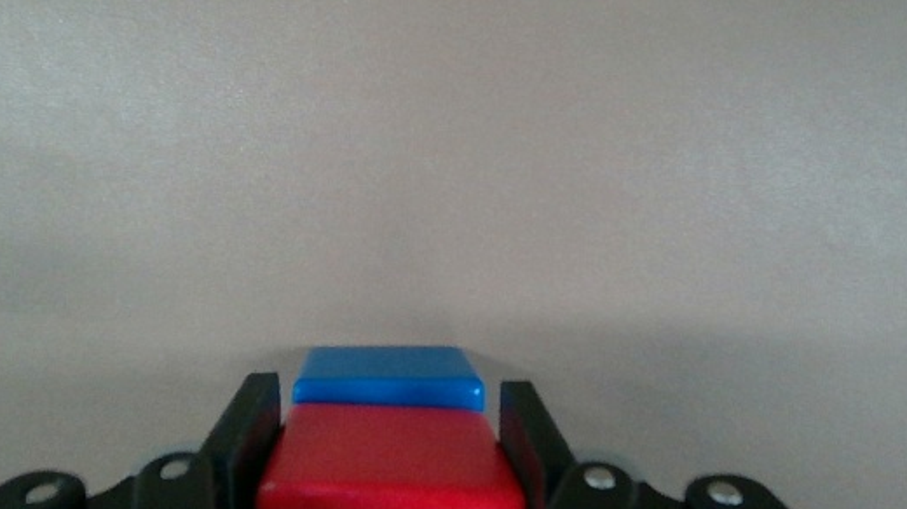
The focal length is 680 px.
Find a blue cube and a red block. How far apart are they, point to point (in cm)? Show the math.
Blue cube: at (389, 377), depth ≈ 17.8 cm
Red block: at (386, 506), depth ≈ 12.5 cm
Offset across the image ≈ 0.9 cm
Depth offset = 17.8 - 12.5 = 5.3 cm
Straight-line distance = √(offset across the image² + depth offset²) = √(0.9² + 5.3²) = 5.4 cm
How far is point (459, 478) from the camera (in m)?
0.133
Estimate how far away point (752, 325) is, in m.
0.231
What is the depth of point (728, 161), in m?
0.235
